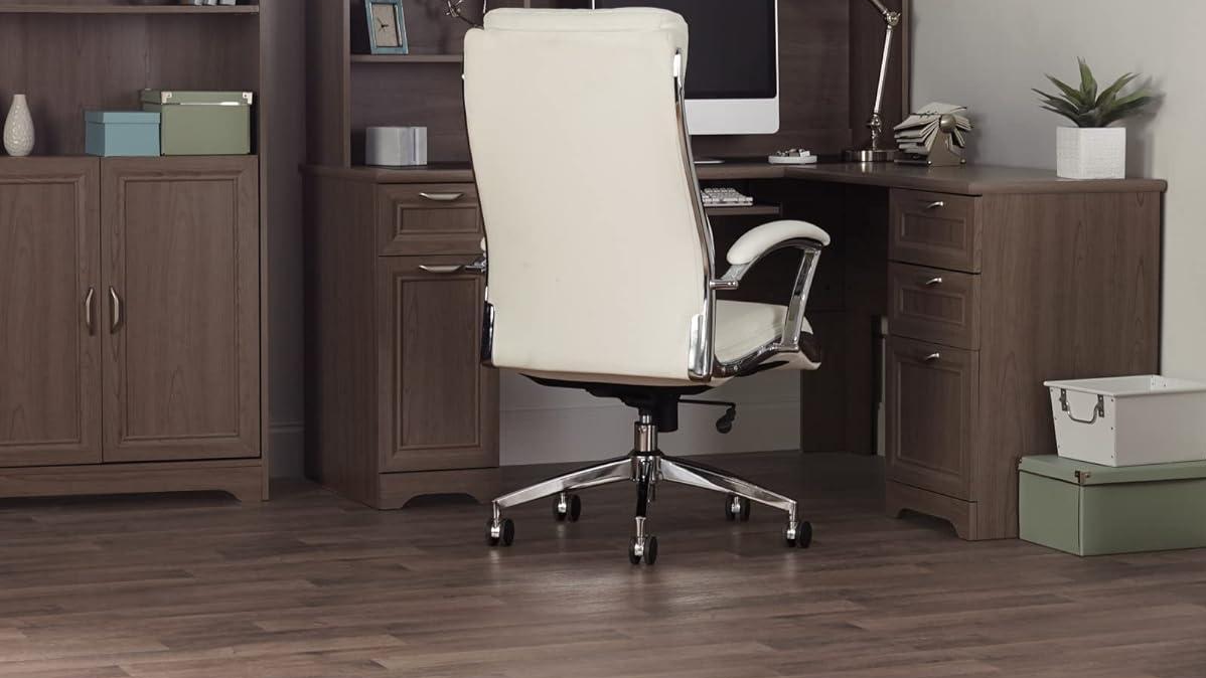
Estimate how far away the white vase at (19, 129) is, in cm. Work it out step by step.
Edges: (19, 93), (19, 158)
Actual span ≈ 16.8 cm
Apparent span = 158 − 93 = 65 px
Focal length ≈ 2300 px
Distance = focal length × actual span / apparent span = 2300 × 16.8 / 65 = 594.5 cm
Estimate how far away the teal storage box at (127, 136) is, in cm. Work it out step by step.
Edges: (84, 133), (160, 133)
Actual span ≈ 19.8 cm
Apparent span = 160 − 84 = 76 px
Distance = focal length × actual span / apparent span = 2300 × 19.8 / 76 = 599.2 cm
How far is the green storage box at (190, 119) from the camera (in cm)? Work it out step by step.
Edges: (143, 108), (252, 109)
Actual span ≈ 28.8 cm
Apparent span = √((252 − 143)² + (109 − 108)²) = 109 px
Distance = focal length × actual span / apparent span = 2300 × 28.8 / 109 = 607.7 cm
